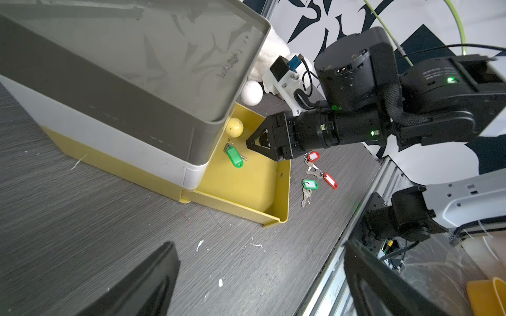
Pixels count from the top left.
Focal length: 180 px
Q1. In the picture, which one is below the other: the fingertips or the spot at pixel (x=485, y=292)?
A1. the spot at pixel (x=485, y=292)

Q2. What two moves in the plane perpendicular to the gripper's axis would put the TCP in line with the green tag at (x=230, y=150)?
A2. left by 2.2 inches and down by 2.9 inches

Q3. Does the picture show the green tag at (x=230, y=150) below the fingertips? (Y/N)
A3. N

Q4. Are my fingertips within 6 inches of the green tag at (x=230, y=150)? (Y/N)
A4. N

